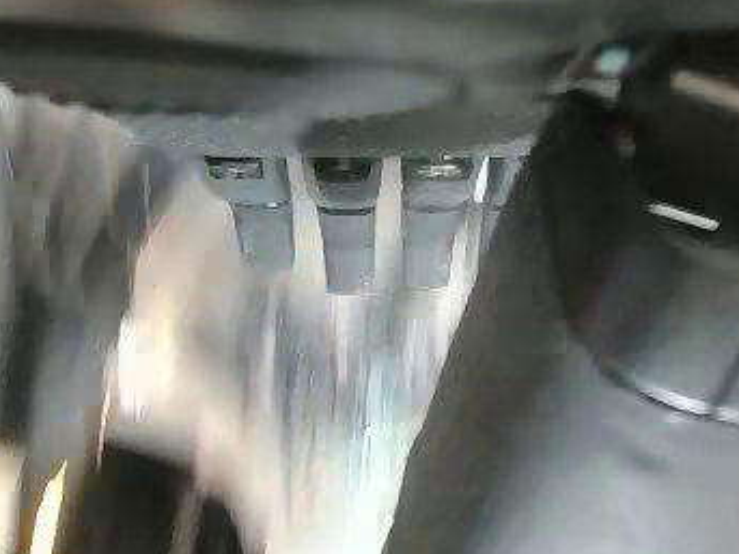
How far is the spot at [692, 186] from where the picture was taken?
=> roughly 4.4cm
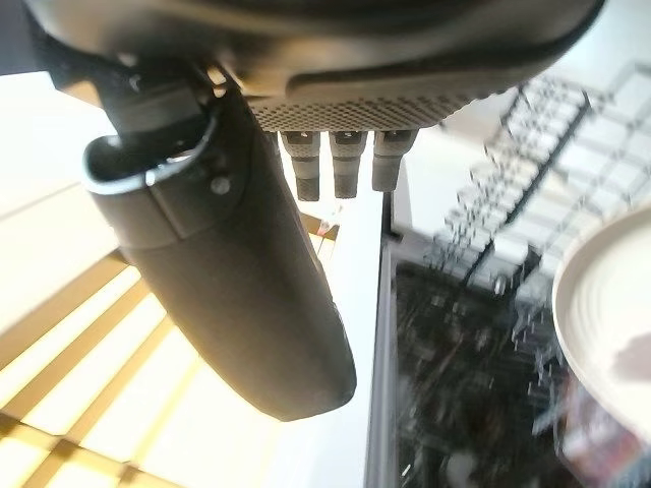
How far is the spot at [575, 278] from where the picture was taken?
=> roughly 28.3cm
